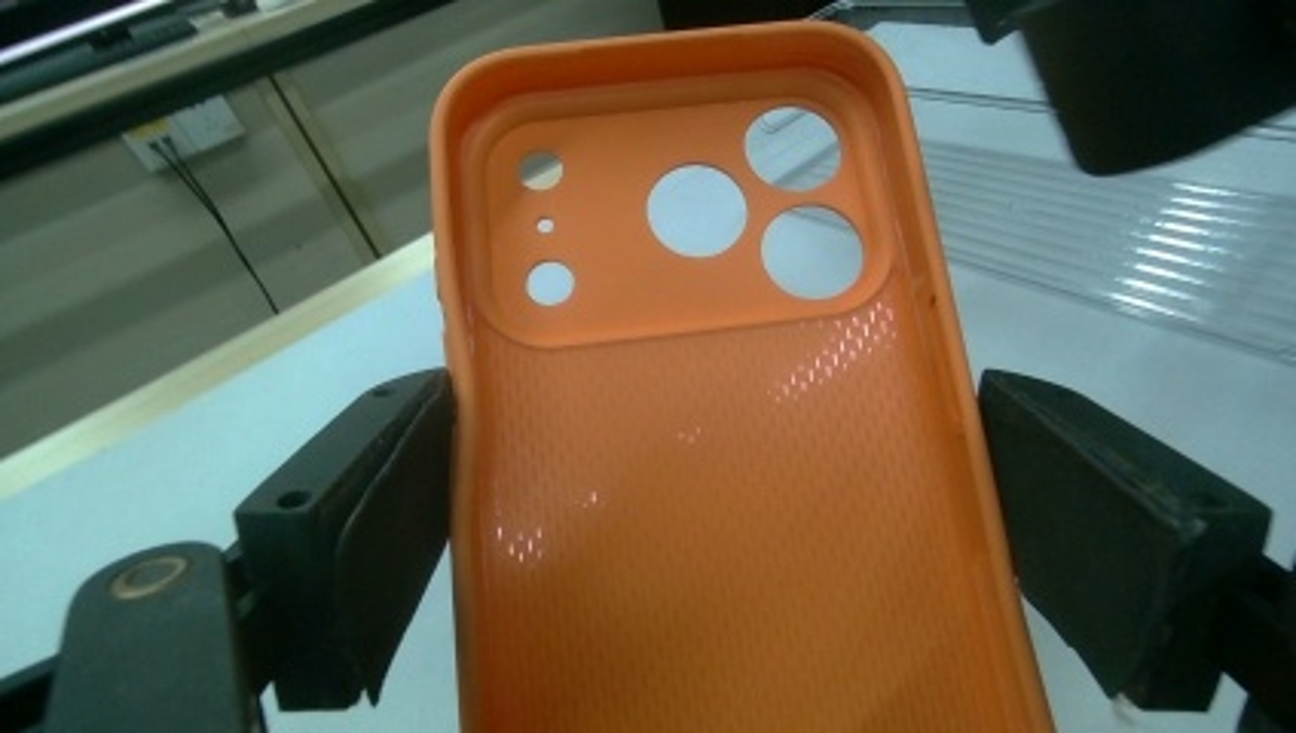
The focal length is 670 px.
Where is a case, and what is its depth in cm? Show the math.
Location: (719, 444)
Endpoints: (459, 403), (966, 374)
Span in the image = sqrt((966 - 459)^2 + (403 - 374)^2) = 508 px
Physical span: about 6.7 cm
Distance = focal length * physical span / span in the image = 670 * 6.7 / 508 = 8.8 cm
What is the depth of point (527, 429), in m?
0.092
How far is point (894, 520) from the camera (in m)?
0.089
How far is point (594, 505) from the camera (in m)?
0.090
